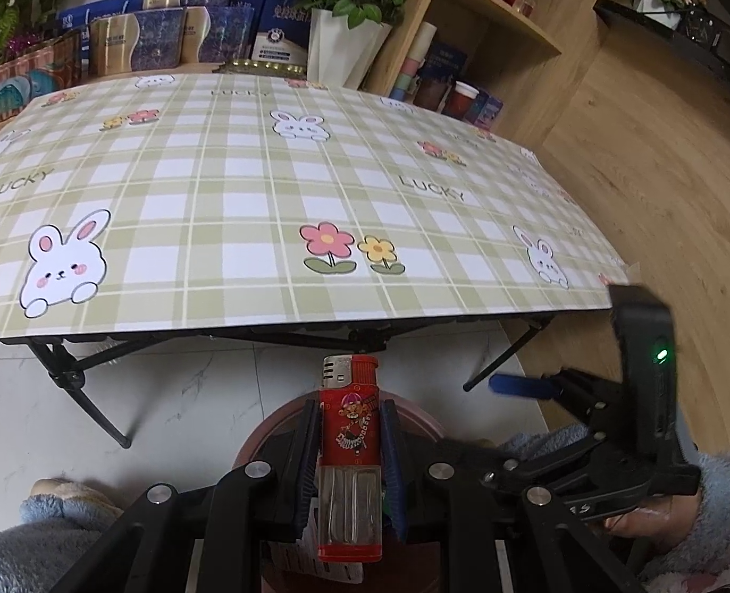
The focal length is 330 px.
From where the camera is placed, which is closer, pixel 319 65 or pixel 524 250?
pixel 524 250

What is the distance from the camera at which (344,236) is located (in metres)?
0.25

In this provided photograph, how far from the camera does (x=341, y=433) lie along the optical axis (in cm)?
11.4

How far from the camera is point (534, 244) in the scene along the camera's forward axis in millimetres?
382

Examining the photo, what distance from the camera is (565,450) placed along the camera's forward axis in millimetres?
128

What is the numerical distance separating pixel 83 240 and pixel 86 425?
0.54m

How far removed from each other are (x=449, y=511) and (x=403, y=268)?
0.669ft

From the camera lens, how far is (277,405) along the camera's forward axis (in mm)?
636

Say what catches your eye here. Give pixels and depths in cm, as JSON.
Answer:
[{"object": "red lighter", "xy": [350, 449], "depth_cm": 11.1}, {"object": "folding table", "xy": [254, 194], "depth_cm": 25.1}, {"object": "maroon trash bin", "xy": [419, 423], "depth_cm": 34.9}]

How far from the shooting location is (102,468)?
40.5 centimetres

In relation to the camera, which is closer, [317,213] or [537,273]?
[317,213]

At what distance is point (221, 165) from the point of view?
26.4cm

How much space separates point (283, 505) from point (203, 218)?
21.0cm

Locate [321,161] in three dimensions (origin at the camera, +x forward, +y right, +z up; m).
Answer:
(0.320, -0.043, 0.141)

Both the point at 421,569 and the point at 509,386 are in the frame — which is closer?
the point at 509,386

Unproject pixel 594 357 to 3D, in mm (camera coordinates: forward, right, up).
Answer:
(726, 634, -152)

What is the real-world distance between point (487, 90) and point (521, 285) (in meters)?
0.89

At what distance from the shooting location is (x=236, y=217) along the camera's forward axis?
0.23m
